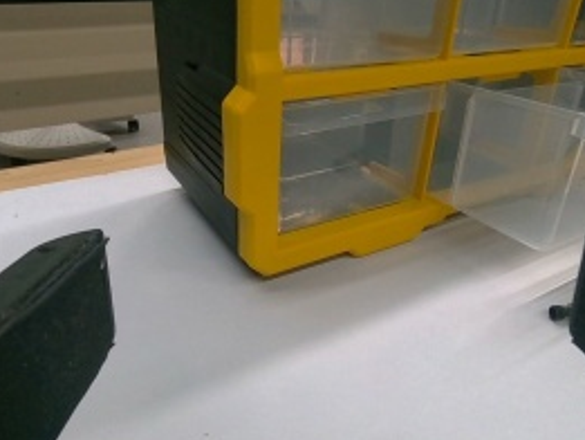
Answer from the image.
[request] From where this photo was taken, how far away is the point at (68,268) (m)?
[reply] 0.076 m
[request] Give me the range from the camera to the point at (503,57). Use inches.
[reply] 12.5 in
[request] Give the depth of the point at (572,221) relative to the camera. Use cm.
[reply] 27.0 cm
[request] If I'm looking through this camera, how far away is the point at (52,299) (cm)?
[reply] 7.1 cm
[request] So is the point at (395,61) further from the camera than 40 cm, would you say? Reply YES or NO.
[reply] NO
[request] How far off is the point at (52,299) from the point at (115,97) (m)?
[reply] 1.453 m
